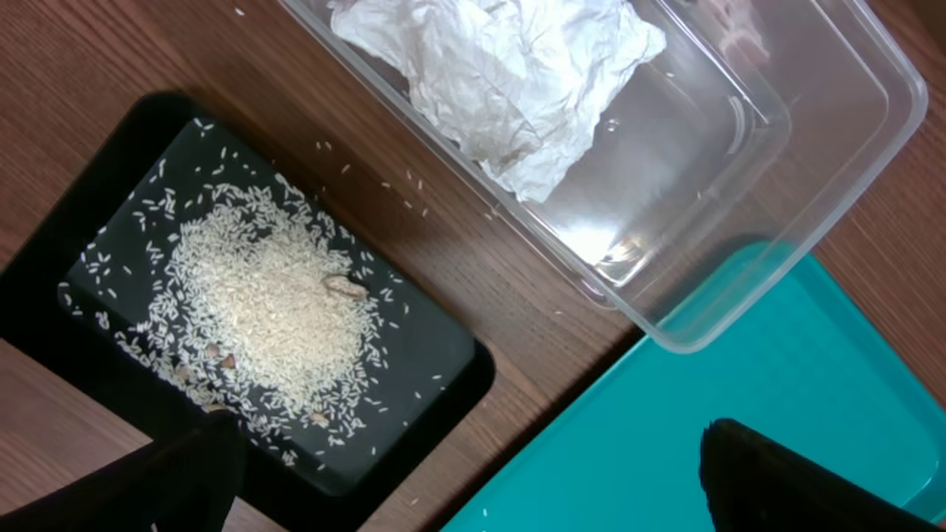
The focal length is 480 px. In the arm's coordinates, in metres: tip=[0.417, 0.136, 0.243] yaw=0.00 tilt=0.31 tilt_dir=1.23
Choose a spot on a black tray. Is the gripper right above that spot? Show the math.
Black tray: pixel (311, 495)
Where the gripper would land: (436, 256)
Gap right in the image ≈ -0.096 m
Gap up in the image ≈ -0.184 m
Image right, in the arm's axes = (cos(yaw), sin(yaw)) = (cos(0.00), sin(0.00)) = (1.000, 0.000)
Image up, in the arm's axes = (-sin(yaw), cos(yaw)) = (0.000, 1.000)
Move = gap right × image right + gap up × image up = -0.096 × (1.000, 0.000) + (-0.184) × (0.000, 1.000) = (-0.096, -0.184) m
Target = tip + move = (0.417, 0.136) + (-0.096, -0.184) = (0.321, -0.048) m
Distance to move = √((-0.096)² + (-0.184)²) = 0.208 m
Lined up (within 0.02 m)? 0.208 ≥ 0.02, so no
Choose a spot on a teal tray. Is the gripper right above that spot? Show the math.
Teal tray: pixel (800, 374)
Where the gripper would land: (436, 256)
Gap right in the image ≈ 0.286 m
Gap up in the image ≈ -0.095 m
Image right, in the arm's axes = (cos(yaw), sin(yaw)) = (cos(0.00), sin(0.00)) = (1.000, 0.000)
Image up, in the arm's axes = (-sin(yaw), cos(yaw)) = (0.000, 1.000)
Move = gap right × image right + gap up × image up = 0.286 × (1.000, 0.000) + (-0.095) × (0.000, 1.000) = (0.286, -0.095) m
Target = tip + move = (0.417, 0.136) + (0.286, -0.095) = (0.703, 0.041) m
Distance to move = √(0.286² + (-0.095)²) = 0.301 m
Lined up (within 0.02 m)? 0.301 ≥ 0.02, so no
